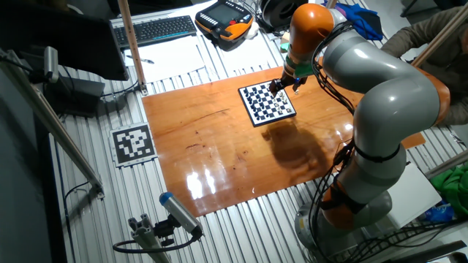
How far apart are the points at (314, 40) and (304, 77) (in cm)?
29.5
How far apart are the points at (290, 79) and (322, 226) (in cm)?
51.8
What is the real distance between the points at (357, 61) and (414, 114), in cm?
20.0
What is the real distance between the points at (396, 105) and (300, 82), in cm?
63.2
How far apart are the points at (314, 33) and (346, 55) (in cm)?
16.5
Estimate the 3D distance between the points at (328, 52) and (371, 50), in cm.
10.6
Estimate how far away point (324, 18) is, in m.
0.948
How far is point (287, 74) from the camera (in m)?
1.196
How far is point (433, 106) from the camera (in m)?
0.701
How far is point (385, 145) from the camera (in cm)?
74.1
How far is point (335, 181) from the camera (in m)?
0.958
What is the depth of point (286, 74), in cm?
119.8
